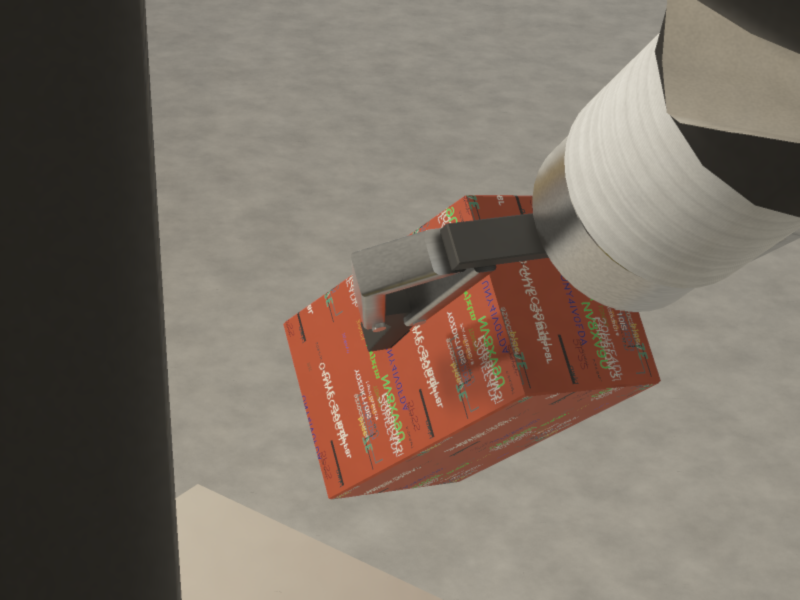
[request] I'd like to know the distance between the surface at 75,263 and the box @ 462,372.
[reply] Around 37.8 centimetres
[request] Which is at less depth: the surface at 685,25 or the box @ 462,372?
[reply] The surface at 685,25
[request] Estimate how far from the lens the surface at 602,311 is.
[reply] Around 61.2 centimetres
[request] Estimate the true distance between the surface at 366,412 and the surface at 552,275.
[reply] Around 9.5 centimetres
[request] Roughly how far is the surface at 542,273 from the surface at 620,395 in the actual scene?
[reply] Around 5.7 centimetres
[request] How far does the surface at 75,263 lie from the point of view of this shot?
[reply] Around 22.7 centimetres
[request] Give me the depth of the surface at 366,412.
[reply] Around 64.4 centimetres
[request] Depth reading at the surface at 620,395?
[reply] Around 61.9 centimetres
